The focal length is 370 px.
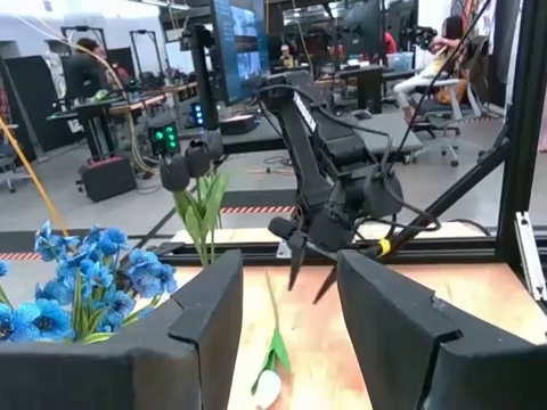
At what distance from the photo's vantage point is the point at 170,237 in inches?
116.35

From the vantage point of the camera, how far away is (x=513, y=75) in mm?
612

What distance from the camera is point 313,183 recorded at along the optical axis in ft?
2.252

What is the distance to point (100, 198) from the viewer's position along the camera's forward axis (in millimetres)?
3928

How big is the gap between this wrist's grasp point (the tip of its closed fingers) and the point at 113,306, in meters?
0.278

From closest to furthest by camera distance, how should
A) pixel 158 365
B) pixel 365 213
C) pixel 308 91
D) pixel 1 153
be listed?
pixel 158 365 → pixel 365 213 → pixel 308 91 → pixel 1 153

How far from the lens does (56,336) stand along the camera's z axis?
25.2cm

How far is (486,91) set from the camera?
15.789 feet

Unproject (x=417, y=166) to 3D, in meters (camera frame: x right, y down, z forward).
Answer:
(1.521, -0.403, 3.966)

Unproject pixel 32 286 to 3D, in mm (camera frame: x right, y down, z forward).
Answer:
(-1678, 567, 2477)

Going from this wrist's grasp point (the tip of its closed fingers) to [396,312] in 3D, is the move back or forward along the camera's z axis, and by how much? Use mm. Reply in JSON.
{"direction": "back", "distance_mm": 39}

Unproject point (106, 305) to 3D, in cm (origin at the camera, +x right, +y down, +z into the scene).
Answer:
(-15.4, 9.3, 33.2)

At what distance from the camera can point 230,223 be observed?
3.059 m

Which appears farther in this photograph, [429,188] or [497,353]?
[429,188]

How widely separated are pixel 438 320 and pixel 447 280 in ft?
2.393

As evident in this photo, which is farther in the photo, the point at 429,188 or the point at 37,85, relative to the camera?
the point at 37,85

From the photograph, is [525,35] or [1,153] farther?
[1,153]

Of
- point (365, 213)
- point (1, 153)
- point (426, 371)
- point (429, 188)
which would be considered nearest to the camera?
point (426, 371)

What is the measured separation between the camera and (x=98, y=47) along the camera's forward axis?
4.814m

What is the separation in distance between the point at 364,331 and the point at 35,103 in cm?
614.1

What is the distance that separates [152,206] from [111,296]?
342.7cm

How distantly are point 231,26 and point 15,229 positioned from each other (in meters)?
3.359

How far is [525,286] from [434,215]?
0.643ft

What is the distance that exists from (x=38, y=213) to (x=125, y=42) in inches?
109.95

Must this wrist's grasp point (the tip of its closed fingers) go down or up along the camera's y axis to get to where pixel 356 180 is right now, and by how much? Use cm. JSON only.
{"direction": "up", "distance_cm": 5.7}

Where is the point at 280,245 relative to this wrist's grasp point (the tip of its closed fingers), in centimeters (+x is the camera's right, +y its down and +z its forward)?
(1.1, 7.4, 75.2)

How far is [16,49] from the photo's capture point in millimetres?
4821
